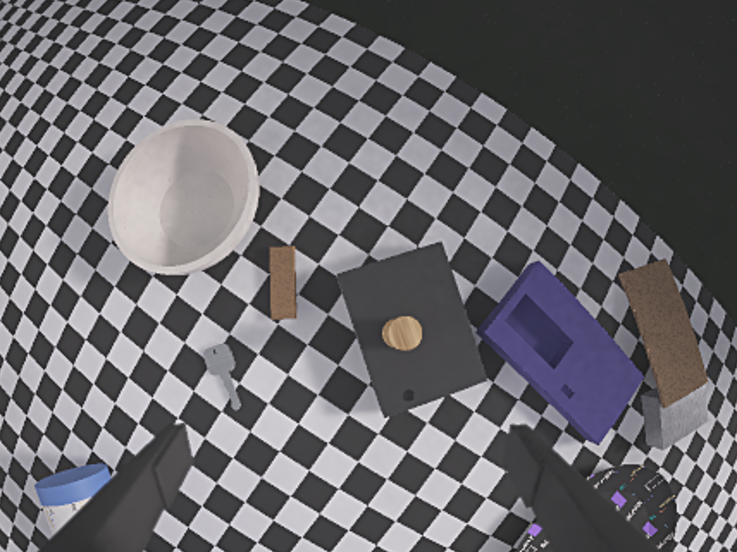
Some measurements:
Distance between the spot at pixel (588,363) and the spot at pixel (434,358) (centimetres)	12.8 centimeters
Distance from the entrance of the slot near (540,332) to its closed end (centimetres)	1.5 centimeters
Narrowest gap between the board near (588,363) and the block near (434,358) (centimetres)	0.9 centimeters
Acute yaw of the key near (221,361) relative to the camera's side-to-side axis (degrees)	70 degrees
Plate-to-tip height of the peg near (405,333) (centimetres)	3.8 centimeters
